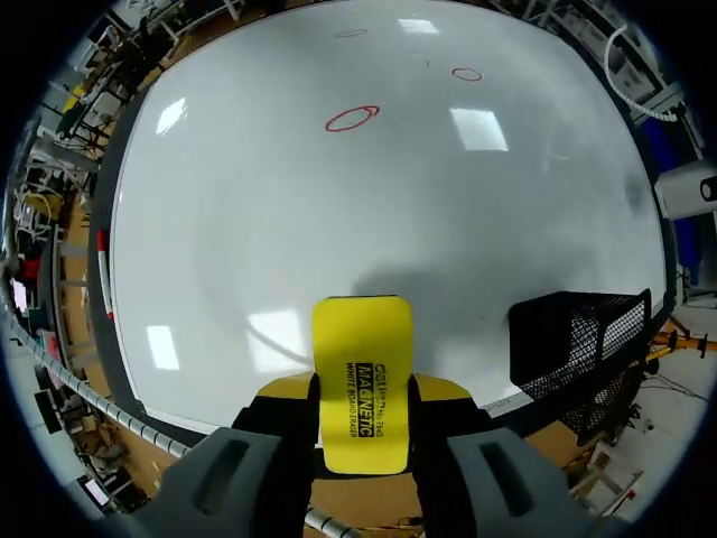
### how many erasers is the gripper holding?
just one

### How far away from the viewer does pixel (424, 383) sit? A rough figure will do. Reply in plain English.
The range from the camera to pixel (424, 383) is 4 in.

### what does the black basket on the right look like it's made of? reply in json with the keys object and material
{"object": "black basket", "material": "metal mesh"}

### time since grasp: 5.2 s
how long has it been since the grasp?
5.2 s

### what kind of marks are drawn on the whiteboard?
there are red hand-drawn ovals on it.

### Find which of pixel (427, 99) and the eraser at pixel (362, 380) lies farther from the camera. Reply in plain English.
As for pixel (427, 99) and the eraser at pixel (362, 380), the farther away is pixel (427, 99).

